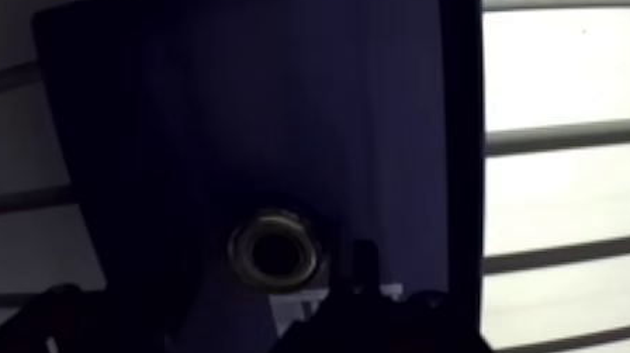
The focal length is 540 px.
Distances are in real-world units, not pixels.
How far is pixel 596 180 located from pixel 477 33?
86mm

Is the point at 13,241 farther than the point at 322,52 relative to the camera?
Yes

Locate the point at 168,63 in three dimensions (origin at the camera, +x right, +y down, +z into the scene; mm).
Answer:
(-47, -36, 166)

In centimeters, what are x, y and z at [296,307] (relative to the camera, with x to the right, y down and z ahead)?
(-0.8, 5.0, 20.2)

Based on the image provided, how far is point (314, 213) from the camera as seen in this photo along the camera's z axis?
0.604ft

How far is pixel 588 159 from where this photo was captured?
0.575 feet

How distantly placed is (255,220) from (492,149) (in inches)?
3.33

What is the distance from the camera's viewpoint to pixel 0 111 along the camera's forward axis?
183 millimetres

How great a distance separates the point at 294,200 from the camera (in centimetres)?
18.3

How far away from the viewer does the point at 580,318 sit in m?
0.205

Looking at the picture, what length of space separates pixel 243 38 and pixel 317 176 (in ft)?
0.167

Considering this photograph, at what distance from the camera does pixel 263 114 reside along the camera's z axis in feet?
0.561

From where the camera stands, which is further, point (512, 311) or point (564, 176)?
point (512, 311)

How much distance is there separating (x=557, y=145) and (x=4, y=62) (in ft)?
0.669

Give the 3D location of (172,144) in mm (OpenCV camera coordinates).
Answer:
(-48, -11, 178)

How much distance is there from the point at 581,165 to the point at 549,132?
17 mm

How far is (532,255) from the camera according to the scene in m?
0.197

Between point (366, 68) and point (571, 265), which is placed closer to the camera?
point (366, 68)

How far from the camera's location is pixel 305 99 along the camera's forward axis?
0.550ft

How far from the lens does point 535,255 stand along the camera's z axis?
7.75 inches

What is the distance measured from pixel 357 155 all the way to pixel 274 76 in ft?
0.121
